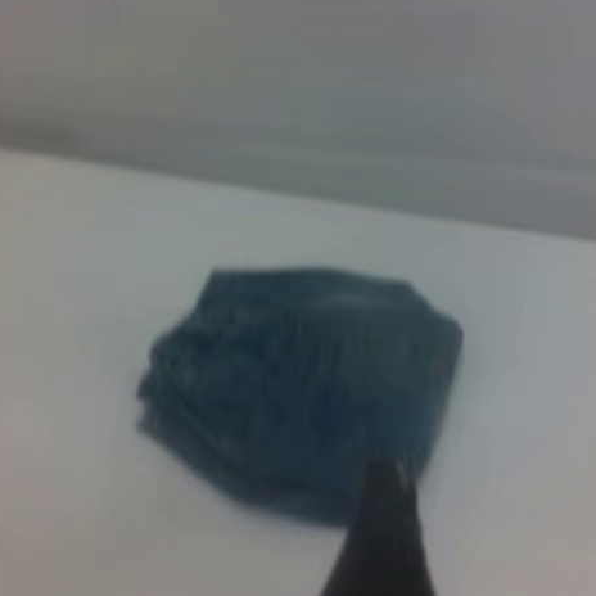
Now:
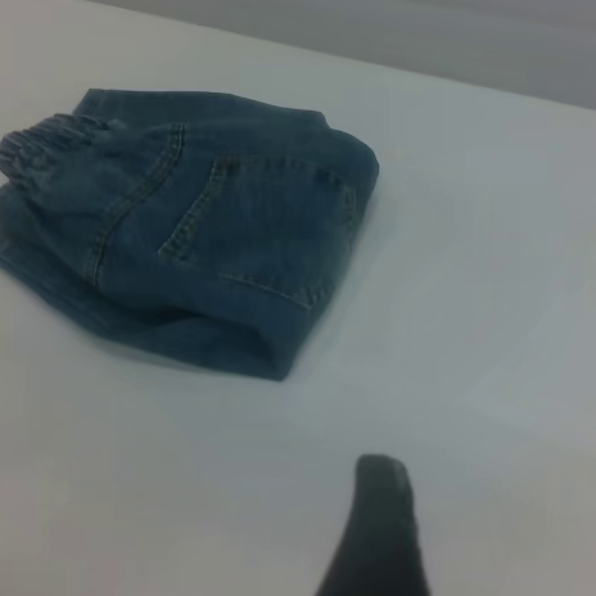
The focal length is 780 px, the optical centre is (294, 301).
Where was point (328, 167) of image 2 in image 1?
[418, 341]
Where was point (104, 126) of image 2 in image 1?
[231, 319]
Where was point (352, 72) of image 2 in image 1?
[433, 228]
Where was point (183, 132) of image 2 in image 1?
[294, 317]
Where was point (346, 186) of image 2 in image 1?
[435, 356]
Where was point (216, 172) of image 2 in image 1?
[324, 352]
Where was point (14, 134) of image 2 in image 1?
[163, 338]
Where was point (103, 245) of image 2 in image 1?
[239, 431]
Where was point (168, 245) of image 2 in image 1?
[290, 426]
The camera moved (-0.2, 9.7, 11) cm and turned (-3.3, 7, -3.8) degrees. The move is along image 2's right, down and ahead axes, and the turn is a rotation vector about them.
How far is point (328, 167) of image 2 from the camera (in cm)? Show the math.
In image 1: (418, 341)
Lens distortion: small
Without the rotation = (418, 341) rotated by (3.3, -7, 3.8) degrees = (320, 301)
Shift in y = 301 - 167 = 134 px
Pixels from centre = 301 - 301 = 0 px
Depth = (focal length * move down - pixels from centre * move ahead) / shift = (780 * 9.7 - 0 * 11) / 134 = (7566 - 0) / 134 = 7566 / 134 = 56.5 cm
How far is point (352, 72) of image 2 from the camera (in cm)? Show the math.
In image 1: (433, 228)
Lens distortion: small
Without the rotation = (433, 228) rotated by (3.3, -7, 3.8) degrees = (343, 190)
Shift in y = 190 - 72 = 118 px
Pixels from centre = 190 - 301 = -111 px
Depth = (focal length * move down - pixels from centre * move ahead) / shift = (780 * 9.7 - (-111) * 11) / 118 = (7566 - (-1221)) / 118 = 8787 / 118 = 74.5 cm
